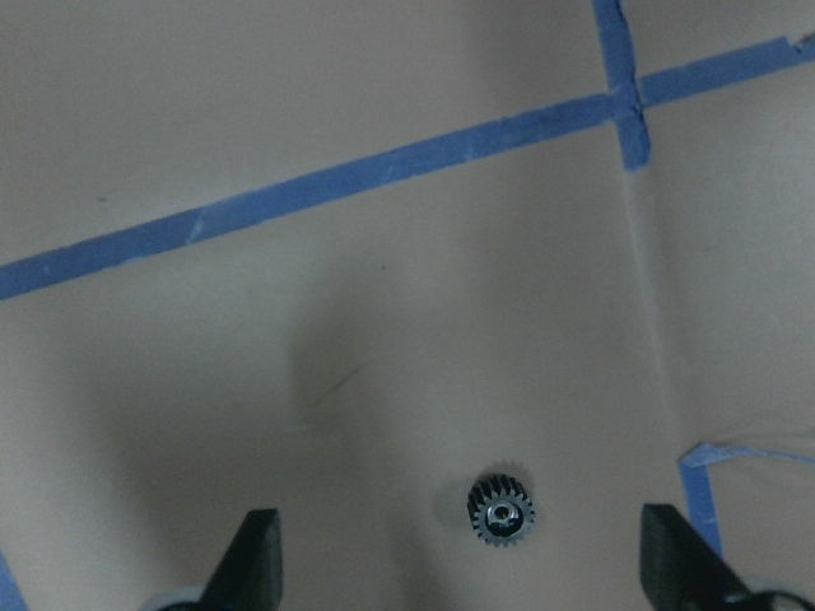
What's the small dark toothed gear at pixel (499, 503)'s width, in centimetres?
Looks like 2.2 centimetres.
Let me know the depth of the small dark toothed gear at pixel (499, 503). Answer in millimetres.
The camera is 202 millimetres from the small dark toothed gear at pixel (499, 503).
